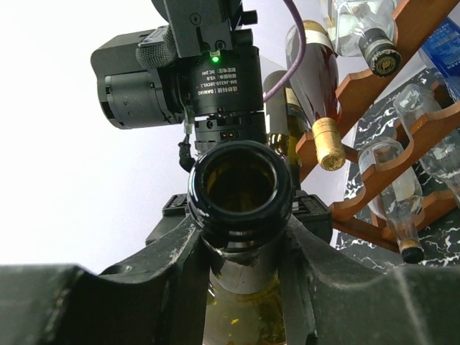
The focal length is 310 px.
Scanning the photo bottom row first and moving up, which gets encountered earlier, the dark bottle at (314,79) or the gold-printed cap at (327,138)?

the gold-printed cap

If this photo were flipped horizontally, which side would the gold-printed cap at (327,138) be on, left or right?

left

